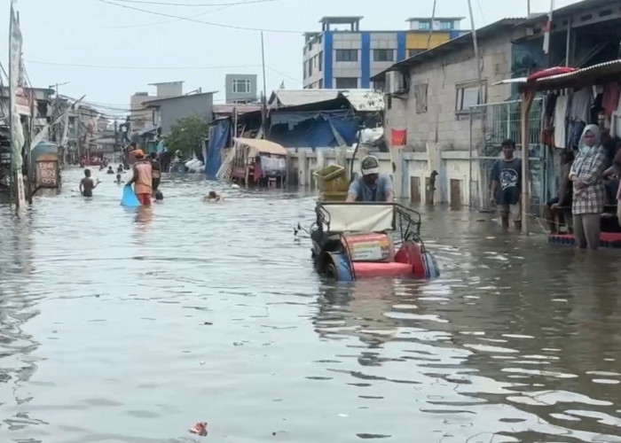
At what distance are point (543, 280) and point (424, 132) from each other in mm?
18911

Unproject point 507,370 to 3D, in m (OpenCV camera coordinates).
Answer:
(1.36, 1.03, 6.76)

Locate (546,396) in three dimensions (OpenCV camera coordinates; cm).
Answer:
(146, 108, 607)

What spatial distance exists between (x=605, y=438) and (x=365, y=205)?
21.2 feet

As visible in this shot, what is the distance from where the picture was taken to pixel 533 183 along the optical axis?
19938mm

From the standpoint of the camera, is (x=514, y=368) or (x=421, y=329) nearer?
(x=514, y=368)

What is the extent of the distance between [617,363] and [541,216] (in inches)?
489

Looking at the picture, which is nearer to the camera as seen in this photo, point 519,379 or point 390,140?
point 519,379

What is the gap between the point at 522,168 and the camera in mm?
16141

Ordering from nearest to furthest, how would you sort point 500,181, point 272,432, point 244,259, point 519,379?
point 272,432, point 519,379, point 244,259, point 500,181

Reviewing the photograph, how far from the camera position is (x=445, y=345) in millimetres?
7695

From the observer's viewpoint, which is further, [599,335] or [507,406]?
[599,335]

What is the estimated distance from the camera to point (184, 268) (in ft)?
41.6

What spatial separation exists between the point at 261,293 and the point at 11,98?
14.0 m

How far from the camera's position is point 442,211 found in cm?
2320

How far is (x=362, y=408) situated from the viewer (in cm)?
581

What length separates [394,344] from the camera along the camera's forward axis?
770 centimetres

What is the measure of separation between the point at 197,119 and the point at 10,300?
198 ft

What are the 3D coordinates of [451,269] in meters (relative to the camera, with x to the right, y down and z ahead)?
(1.80, 0.61, 12.48)

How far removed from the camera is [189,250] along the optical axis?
15055 millimetres

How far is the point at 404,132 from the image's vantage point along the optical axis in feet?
103

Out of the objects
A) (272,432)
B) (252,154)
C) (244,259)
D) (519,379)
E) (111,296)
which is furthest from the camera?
(252,154)

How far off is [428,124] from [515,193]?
41.1 feet
